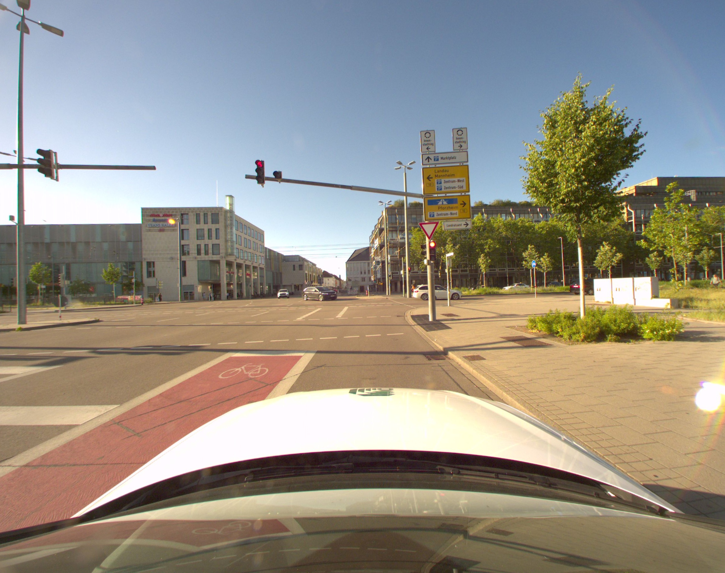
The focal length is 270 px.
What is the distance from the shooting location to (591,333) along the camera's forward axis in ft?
20.1

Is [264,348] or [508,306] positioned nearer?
[264,348]

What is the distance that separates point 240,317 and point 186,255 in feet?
192

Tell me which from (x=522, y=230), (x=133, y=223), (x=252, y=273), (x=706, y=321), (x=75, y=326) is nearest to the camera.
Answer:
(x=706, y=321)

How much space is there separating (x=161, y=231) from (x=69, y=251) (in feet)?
64.5

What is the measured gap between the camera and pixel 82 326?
464 inches

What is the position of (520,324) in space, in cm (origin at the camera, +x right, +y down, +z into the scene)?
(496, 129, 883)

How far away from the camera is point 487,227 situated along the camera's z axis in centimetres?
6070

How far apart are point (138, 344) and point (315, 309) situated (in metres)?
11.7

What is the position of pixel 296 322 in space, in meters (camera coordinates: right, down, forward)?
(-3.04, 1.59, 11.54)

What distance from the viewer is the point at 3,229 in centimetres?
5811

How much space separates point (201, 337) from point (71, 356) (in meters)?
2.76

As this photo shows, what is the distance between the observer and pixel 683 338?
228 inches

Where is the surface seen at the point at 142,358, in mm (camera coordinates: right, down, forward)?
(-4951, 1595, 5968)

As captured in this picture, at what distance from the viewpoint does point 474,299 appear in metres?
24.4

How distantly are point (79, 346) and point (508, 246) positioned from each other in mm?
66730

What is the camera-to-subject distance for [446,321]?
35.0 ft

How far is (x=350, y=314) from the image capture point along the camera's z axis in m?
14.5

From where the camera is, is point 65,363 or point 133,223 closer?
point 65,363

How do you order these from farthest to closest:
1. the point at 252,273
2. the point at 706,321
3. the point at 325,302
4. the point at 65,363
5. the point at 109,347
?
the point at 252,273 → the point at 325,302 → the point at 706,321 → the point at 109,347 → the point at 65,363

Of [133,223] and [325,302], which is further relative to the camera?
[133,223]

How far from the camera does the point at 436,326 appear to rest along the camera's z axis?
962 cm

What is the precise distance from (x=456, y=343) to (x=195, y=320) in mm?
12740
